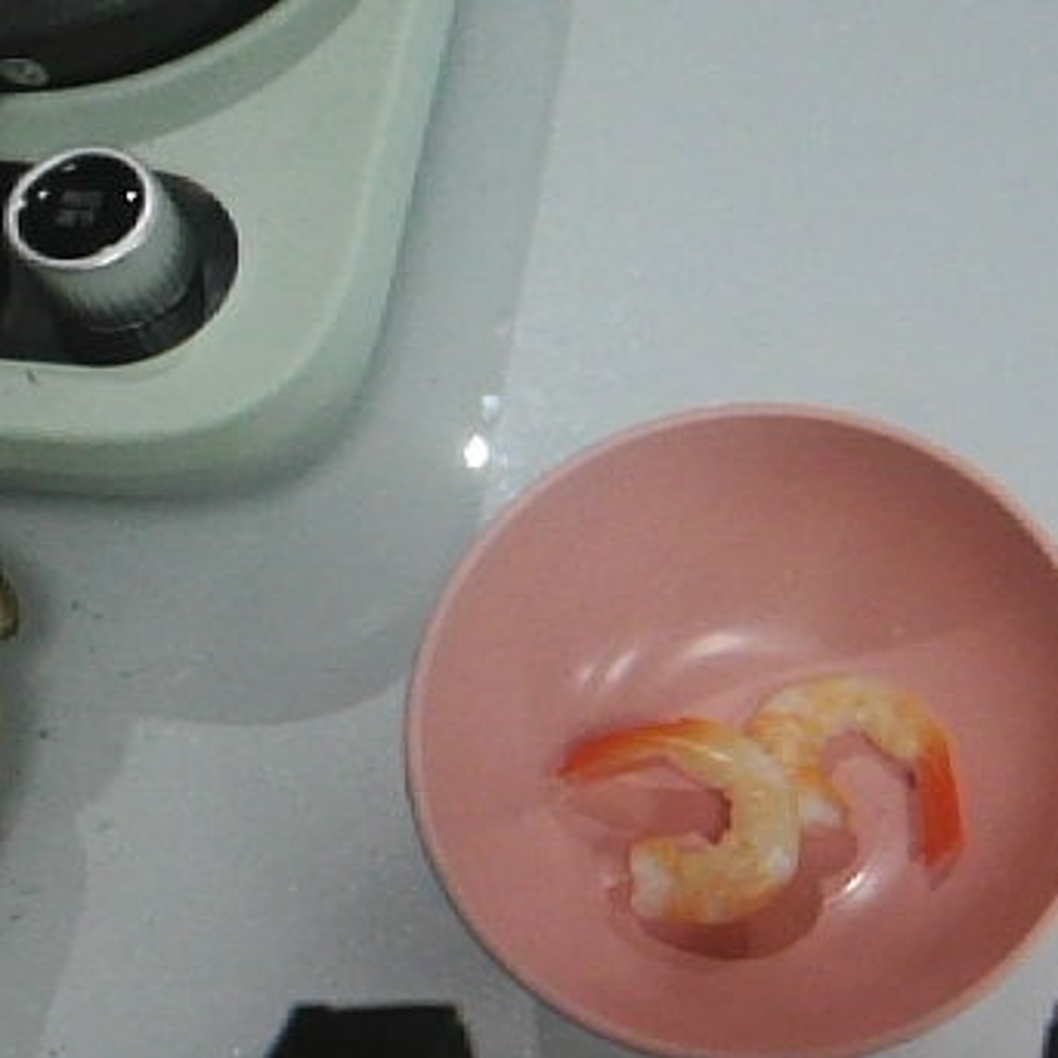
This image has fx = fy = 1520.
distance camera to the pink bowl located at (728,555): 34.1 cm.
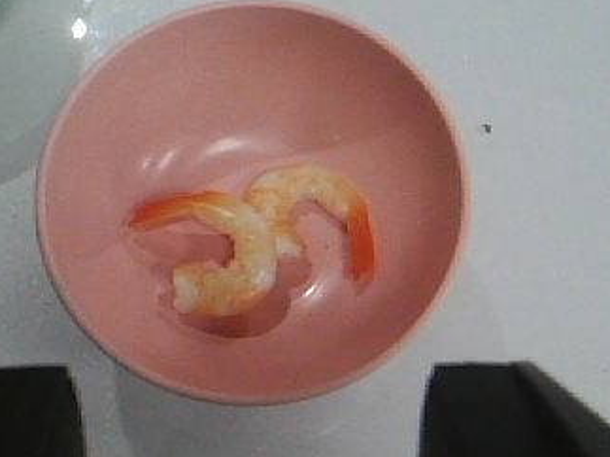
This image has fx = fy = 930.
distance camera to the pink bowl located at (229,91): 34.1 cm.
